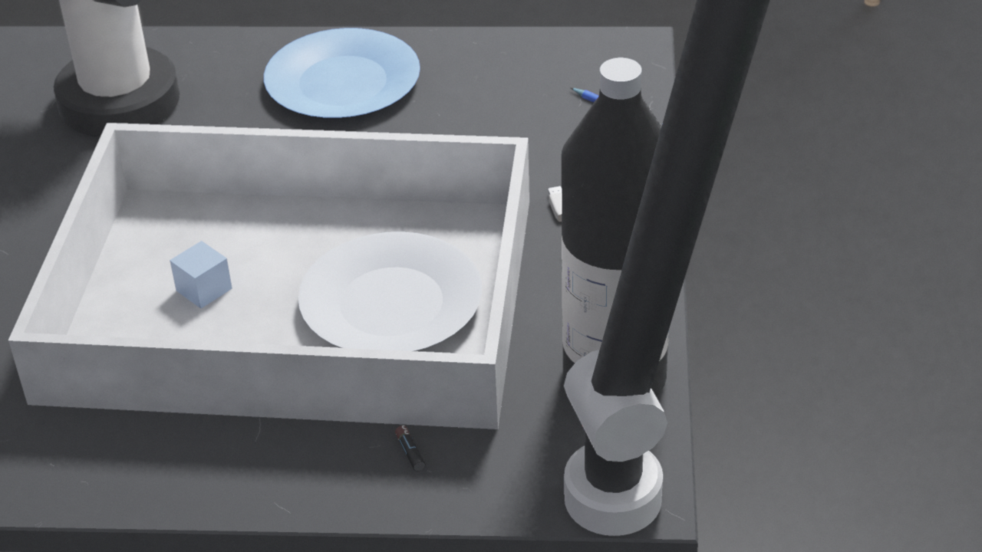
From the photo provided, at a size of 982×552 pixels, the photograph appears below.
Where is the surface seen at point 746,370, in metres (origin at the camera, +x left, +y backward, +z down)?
(-0.370, -2.487, 0.137)

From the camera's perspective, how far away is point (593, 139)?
127.4 centimetres

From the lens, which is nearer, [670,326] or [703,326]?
[670,326]

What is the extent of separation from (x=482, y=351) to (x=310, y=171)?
0.904 ft

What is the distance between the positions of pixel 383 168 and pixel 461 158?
0.076 m

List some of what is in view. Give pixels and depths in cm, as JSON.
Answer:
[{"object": "block", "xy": [201, 274], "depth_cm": 151.6}]

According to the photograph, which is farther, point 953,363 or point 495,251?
point 953,363

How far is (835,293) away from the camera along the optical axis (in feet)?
8.549

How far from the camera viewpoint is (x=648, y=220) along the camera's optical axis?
116.2cm

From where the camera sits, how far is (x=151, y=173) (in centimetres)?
165.3

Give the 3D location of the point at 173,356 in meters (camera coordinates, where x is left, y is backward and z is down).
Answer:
(0.258, -1.399, 0.065)

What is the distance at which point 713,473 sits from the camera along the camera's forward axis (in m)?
2.340

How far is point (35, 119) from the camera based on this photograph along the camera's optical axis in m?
1.768

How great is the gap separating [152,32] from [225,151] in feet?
1.054

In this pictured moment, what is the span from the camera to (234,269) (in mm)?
1575

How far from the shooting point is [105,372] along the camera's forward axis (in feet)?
4.660

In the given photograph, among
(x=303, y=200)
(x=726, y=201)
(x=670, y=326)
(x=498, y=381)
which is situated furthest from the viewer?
(x=726, y=201)
